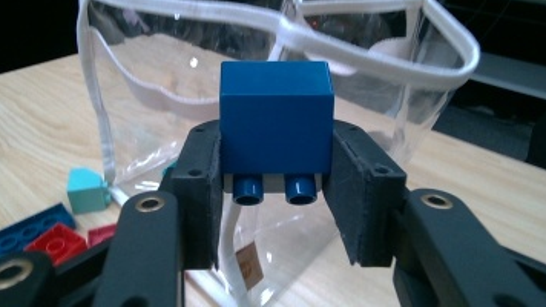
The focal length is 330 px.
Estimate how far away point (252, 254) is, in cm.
23.8
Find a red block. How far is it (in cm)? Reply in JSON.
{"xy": [60, 241], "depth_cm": 26.5}
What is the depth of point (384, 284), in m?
0.274
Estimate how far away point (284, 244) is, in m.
0.301
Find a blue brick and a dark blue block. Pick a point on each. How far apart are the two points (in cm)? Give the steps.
Blue brick: at (89, 197), depth: about 30.6 cm
Dark blue block: at (3, 241), depth: about 27.2 cm
Offset across the image: about 6.3 cm
Depth offset = 30.6 - 27.2 = 3.4 cm
Total distance = sqrt(offset across the image^2 + depth offset^2) = sqrt(6.3^2 + 3.4^2) = 7.2 cm
